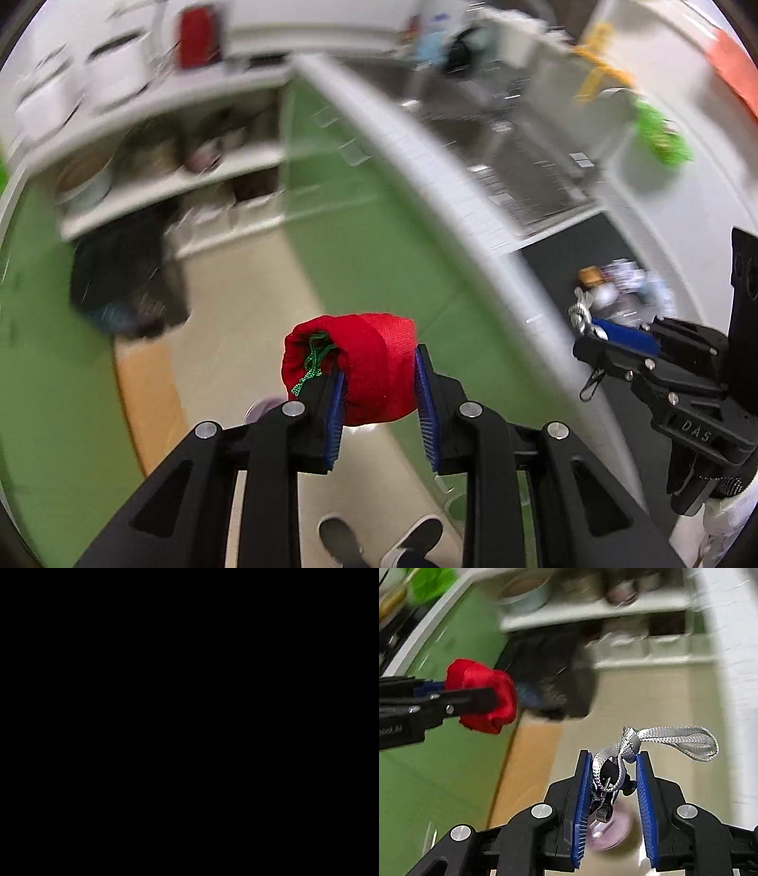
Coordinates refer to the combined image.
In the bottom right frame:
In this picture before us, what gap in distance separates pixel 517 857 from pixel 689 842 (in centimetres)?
4.9

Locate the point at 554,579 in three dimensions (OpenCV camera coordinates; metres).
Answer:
(-0.095, -0.721, 1.230)

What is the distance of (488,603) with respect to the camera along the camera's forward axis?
117.3 cm

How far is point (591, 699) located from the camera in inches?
55.45

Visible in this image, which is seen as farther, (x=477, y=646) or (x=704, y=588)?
(x=477, y=646)

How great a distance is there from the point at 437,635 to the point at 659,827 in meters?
1.06

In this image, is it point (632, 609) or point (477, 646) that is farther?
point (477, 646)

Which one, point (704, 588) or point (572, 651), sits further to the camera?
point (572, 651)

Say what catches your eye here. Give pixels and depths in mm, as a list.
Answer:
- grey lanyard (673,741): 121 mm

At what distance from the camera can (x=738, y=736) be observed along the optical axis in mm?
229

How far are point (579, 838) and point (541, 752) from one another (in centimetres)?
128.4

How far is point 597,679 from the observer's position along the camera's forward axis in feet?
4.85

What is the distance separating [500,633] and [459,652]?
32.7cm

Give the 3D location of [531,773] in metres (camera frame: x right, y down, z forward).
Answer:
(-0.186, 0.257, 1.301)

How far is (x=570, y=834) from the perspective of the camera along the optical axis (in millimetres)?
77

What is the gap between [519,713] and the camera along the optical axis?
1537mm

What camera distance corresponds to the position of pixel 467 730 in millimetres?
1122

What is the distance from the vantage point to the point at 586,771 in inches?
4.18
